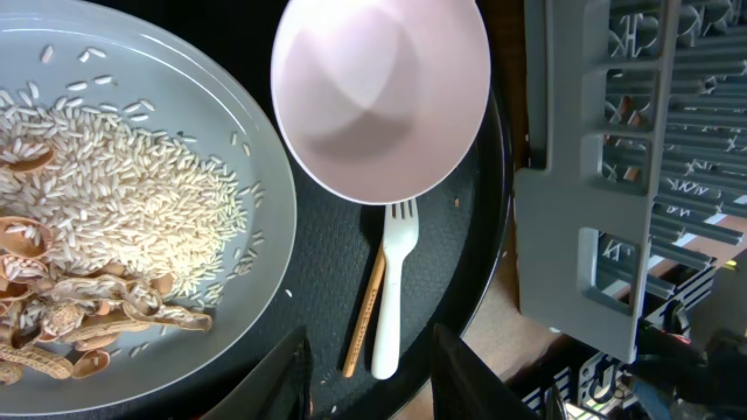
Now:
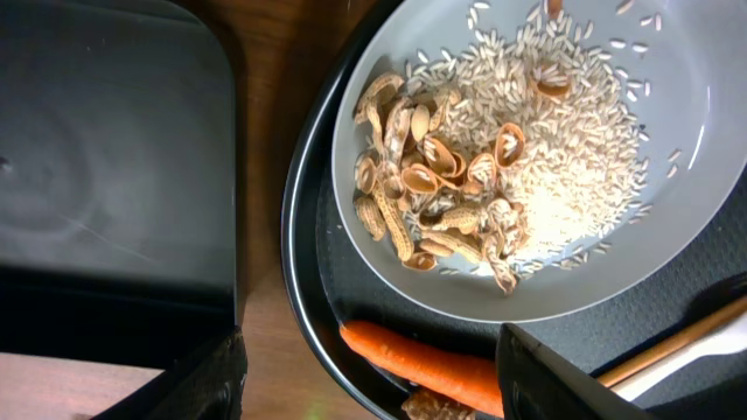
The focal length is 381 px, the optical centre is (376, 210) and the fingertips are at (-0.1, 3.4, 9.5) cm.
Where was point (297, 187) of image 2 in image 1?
out of view
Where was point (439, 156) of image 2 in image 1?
out of view
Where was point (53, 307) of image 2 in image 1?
out of view
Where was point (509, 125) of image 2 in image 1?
[4, 219]
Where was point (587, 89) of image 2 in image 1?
[81, 139]
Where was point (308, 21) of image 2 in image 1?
out of view
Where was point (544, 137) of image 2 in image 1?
[66, 204]
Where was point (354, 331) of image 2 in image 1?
out of view
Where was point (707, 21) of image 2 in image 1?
[135, 29]
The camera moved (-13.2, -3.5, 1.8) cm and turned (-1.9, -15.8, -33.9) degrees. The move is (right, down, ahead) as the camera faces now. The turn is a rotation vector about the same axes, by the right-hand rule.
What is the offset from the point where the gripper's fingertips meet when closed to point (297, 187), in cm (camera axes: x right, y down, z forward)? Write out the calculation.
In image 1: out of view, so can't triangulate
Depth: about 17.9 cm
Right of the camera = (x - centre x) * depth / focal length = (297 - 376) * 17.9 / 381 = -3.7 cm
Down from the camera = (y - centre y) * depth / focal length = (187 - 210) * 17.9 / 381 = -1.1 cm
From the fingertips = (right, down, depth) - fingertips = (-3.7, -1.1, 17.9) - (-0.1, 3.4, 9.5) = (-3.6, -4.5, 8.4) cm
Between the fingers? no
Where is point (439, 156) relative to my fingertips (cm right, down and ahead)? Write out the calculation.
In image 1: out of view, so can't triangulate
Depth: about 17.1 cm
Right of the camera = (x - centre x) * depth / focal length = (439 - 376) * 17.1 / 381 = 2.8 cm
Down from the camera = (y - centre y) * depth / focal length = (156 - 210) * 17.1 / 381 = -2.4 cm
From the fingertips = (right, down, depth) - fingertips = (2.8, -2.4, 17.1) - (-0.1, 3.4, 9.5) = (2.9, -5.8, 7.6) cm
Between the fingers? no
